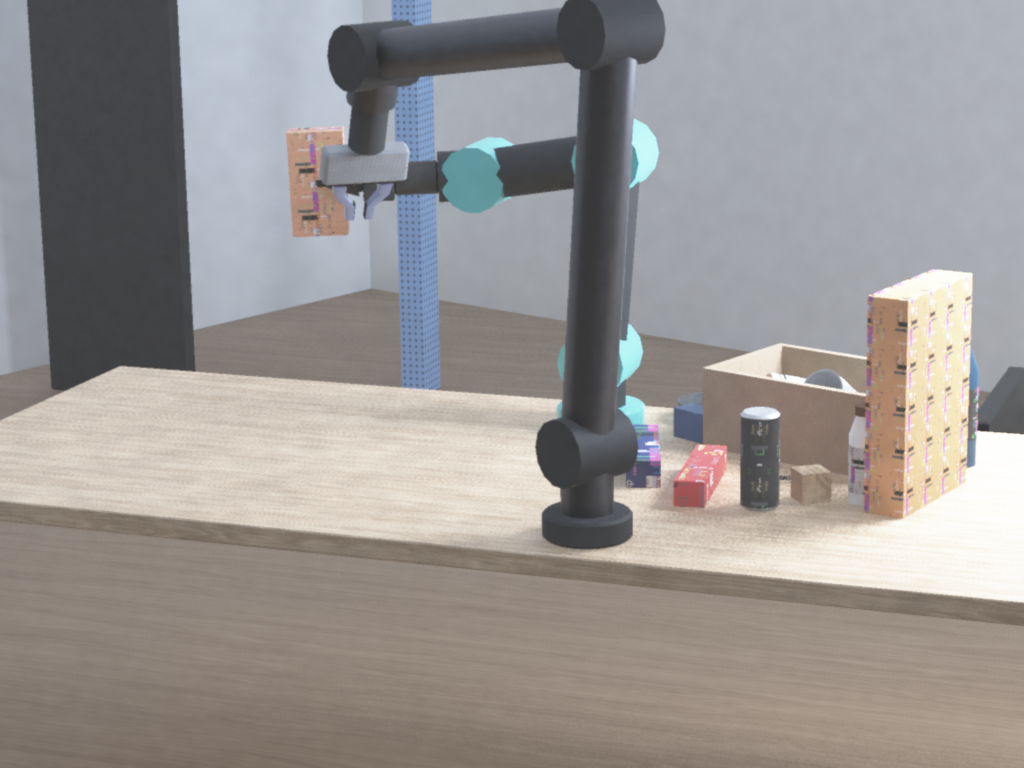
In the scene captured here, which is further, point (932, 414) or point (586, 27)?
point (932, 414)

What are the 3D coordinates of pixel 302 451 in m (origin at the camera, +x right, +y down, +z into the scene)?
(-0.311, 0.100, 3.596)

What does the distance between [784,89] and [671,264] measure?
653mm

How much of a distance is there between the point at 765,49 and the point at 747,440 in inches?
137.88

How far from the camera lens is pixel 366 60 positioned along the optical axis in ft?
10.619

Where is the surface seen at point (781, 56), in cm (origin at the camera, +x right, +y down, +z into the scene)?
(72.9, -88.6, 655.4)

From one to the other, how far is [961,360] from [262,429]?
3.553ft

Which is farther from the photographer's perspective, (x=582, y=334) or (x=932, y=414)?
(x=932, y=414)

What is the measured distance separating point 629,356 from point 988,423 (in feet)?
4.455

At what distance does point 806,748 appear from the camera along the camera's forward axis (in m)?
4.022

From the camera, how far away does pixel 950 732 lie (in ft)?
13.383

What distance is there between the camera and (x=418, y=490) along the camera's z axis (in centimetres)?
338.8

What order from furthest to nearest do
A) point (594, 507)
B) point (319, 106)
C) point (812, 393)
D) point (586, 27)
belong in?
point (319, 106) > point (812, 393) > point (594, 507) > point (586, 27)

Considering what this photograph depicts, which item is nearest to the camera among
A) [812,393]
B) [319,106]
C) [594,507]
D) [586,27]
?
[586,27]

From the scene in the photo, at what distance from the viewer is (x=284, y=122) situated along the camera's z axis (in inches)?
290.00

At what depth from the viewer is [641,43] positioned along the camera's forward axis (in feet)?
9.678

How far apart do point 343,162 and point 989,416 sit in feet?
6.251

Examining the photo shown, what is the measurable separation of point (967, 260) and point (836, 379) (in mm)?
2882

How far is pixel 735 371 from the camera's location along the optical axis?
3.534 meters

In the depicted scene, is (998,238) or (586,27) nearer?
(586,27)

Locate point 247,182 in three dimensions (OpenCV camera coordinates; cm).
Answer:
(-79.6, -60.6, 728.6)

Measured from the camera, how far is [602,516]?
3133 millimetres

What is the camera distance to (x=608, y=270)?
9.951ft
